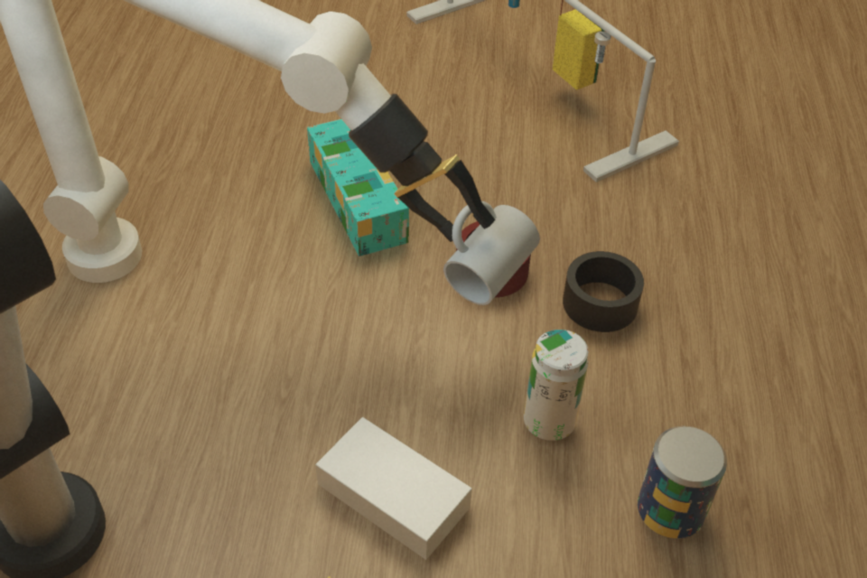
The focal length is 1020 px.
Depth of the box @ 394,487 from the viewer? Measure in centimetres. Answer: 108.4
Depth reading at the can @ 681,481? Measure in centimetres. Answer: 101.7
Could you estimate how far the mug @ 489,253 is from the camera? Measure in centimetres. Answer: 111.4
Guess how far pixel 79,418 is from the lens. Measure in centimetres. Answer: 118.5
what is the distance from camera to pixel 73,252 minus the distance to pixel 11,565
Measure in centimetres. Answer: 29.8
Pixel 97,497 or pixel 380,213: which one is farther away from the camera? Answer: pixel 380,213
what's the real distance the box @ 394,487 to the mug @ 489,253
Measure in centimetres. Answer: 27.1
